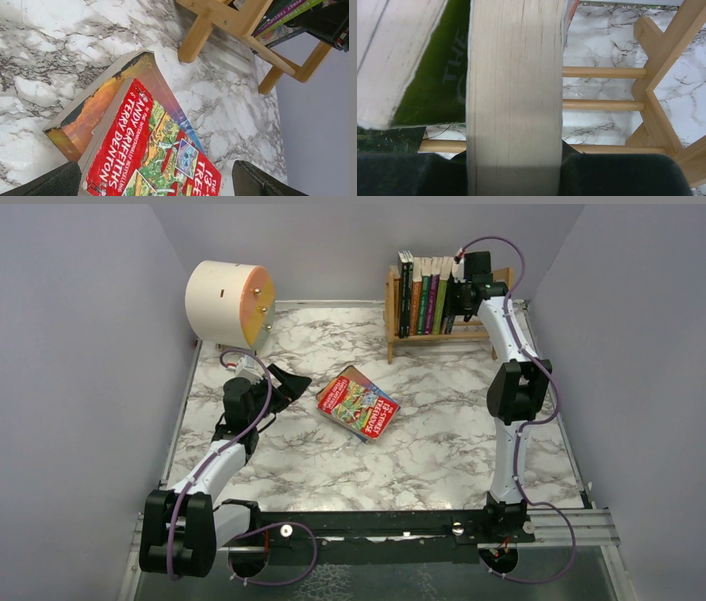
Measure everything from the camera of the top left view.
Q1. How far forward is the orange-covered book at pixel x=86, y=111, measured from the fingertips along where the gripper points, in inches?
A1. 4.1

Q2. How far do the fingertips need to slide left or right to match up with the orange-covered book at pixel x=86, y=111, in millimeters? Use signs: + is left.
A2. 68

